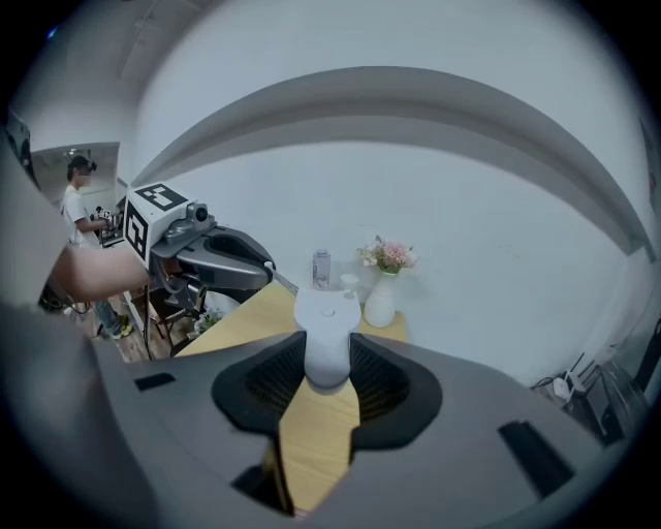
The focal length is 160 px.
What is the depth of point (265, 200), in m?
0.61
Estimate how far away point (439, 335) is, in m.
0.54
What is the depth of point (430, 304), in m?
0.52
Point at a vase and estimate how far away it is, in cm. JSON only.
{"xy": [379, 307], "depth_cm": 46.5}
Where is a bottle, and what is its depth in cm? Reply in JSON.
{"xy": [322, 257], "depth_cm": 51.3}
